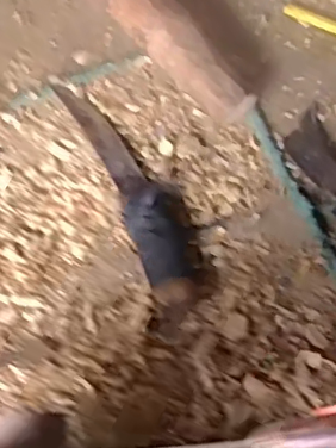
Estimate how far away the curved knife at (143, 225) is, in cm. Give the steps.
Edge pixels: (62, 87), (173, 338)
Physical size across the view: about 27.9 cm
Size in the image = sqrt((173 - 62)^2 + (338 - 87)^2) = 274 px
Focal length: about 700 px
Distance from the camera = focal length * physical size / size in the image = 700 * 27.9 / 274 = 71.3 cm
